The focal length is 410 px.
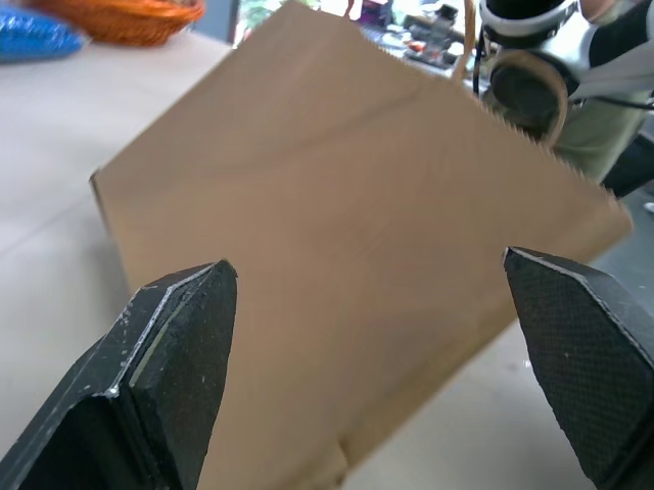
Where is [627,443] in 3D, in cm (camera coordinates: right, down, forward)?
(4.5, 3.0, 6.0)

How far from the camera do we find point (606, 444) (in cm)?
6.3

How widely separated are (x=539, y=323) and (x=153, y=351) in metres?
0.076

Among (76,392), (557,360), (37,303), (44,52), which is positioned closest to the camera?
(76,392)

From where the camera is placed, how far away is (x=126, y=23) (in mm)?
508

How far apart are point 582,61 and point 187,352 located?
342 mm

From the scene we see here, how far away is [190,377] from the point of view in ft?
0.221

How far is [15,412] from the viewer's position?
0.159 meters

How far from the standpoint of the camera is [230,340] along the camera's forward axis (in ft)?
0.317

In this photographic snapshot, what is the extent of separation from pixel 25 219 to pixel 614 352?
302 mm

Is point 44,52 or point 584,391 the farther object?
point 44,52

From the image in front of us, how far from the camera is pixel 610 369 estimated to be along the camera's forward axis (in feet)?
0.205

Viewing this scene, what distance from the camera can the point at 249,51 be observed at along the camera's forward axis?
0.742 ft

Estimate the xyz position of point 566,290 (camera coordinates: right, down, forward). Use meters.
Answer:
(0.045, 0.009, 0.075)

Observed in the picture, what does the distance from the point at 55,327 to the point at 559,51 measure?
36.7 cm

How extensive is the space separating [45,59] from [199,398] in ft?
1.745

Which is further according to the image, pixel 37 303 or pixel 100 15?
pixel 100 15

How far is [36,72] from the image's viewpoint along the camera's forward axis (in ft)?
1.363

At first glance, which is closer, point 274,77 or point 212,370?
point 212,370

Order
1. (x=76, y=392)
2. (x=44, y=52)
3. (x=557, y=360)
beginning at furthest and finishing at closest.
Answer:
1. (x=44, y=52)
2. (x=557, y=360)
3. (x=76, y=392)

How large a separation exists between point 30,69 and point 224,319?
1.579ft

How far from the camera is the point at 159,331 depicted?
0.208 ft

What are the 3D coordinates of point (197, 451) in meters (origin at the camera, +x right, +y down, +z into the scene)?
(-0.023, 0.036, 0.070)
